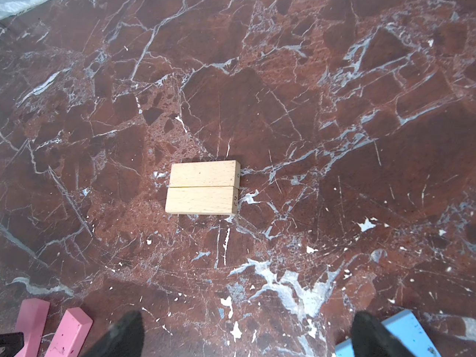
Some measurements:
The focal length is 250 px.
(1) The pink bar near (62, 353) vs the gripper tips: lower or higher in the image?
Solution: Lower
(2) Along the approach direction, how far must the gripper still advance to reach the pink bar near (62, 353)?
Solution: Around 10 cm
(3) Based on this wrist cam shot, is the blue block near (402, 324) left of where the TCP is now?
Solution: No
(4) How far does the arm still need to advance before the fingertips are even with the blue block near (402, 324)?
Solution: Around 5 cm
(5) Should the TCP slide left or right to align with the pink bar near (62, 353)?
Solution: Left
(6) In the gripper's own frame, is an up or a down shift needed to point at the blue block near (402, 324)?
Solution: Down
